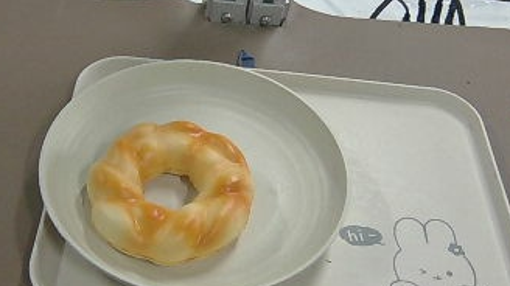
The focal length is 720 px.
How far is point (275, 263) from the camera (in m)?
0.441
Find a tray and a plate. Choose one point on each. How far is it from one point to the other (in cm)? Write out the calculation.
Tray: at (423, 268), depth ≈ 46.2 cm
Plate: at (285, 140), depth ≈ 51.5 cm
Offset in the image plane ≈ 11.7 cm
Depth offset = 51.5 − 46.2 = 5.3 cm
Distance = √(offset in the image plane² + depth offset²) = √(11.7² + 5.3²) = 12.8 cm
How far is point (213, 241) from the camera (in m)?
0.426
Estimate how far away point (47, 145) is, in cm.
45.7
